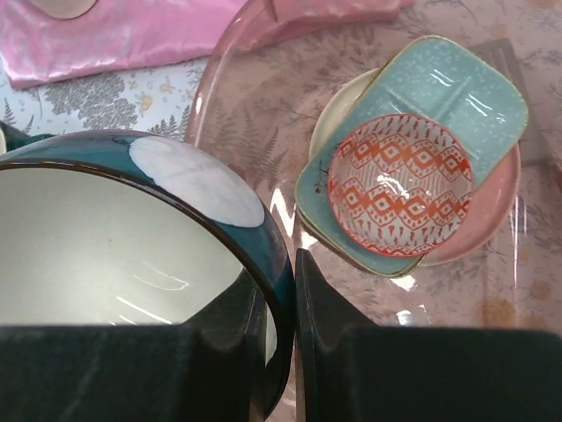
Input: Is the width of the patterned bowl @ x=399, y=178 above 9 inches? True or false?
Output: false
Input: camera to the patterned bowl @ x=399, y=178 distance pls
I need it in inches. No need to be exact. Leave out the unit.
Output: 14
